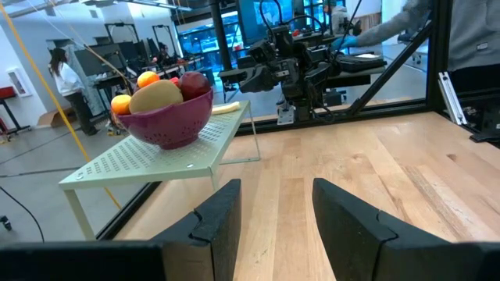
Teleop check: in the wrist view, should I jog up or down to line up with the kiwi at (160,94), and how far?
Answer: Looks like 0.3 cm up.
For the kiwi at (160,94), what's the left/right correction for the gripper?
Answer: Roughly 12.9 cm left for the kiwi at (160,94).
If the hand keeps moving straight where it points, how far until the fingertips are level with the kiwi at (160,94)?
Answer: Something like 23.1 cm.
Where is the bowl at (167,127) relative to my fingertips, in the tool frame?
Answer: Go 12.3 cm left, 4.0 cm down and 22.6 cm forward.
